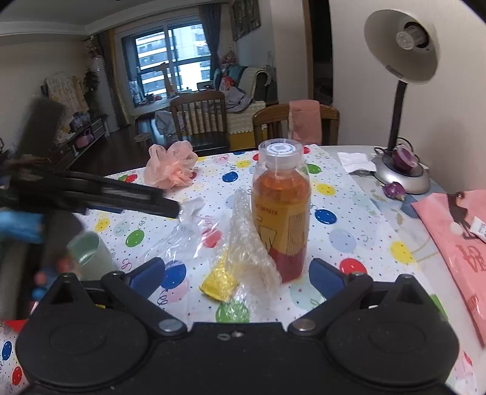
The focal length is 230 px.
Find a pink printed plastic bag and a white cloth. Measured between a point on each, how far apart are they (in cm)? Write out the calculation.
Pink printed plastic bag: at (167, 169), depth: about 47.9 cm
White cloth: at (353, 162), depth: about 54.5 cm
Gap in the image plane: about 46.5 cm
Depth gap = 54.5 - 47.9 = 6.6 cm
Straight-line distance = sqrt(gap in the image plane^2 + depth gap^2) = sqrt(46.5^2 + 6.6^2) = 47.0 cm
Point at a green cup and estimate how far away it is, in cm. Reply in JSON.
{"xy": [87, 247], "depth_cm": 32.2}
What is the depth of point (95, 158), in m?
3.055
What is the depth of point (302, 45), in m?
1.614
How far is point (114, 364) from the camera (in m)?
0.037
